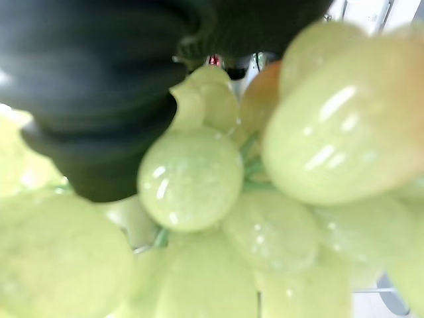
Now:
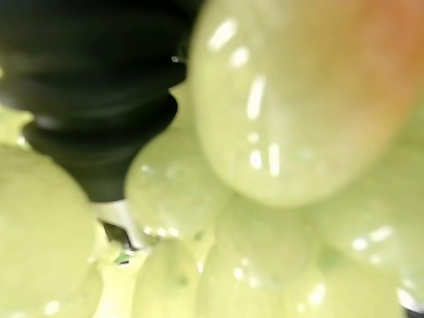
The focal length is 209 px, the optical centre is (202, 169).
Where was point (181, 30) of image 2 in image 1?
moved
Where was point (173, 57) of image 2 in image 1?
moved
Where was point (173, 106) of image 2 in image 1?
on the gripper
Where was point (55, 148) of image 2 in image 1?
moved
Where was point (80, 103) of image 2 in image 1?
moved
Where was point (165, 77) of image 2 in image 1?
on the gripper
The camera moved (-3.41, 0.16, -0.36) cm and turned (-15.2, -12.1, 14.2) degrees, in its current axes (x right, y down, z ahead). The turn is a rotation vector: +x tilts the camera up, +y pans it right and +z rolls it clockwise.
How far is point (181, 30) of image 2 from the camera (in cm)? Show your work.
In image 1: it moved, so can't triangulate
Depth by eye ~ 4.8 cm
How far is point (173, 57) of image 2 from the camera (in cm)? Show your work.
In image 1: it moved, so can't triangulate
Depth by eye ~ 5.0 cm
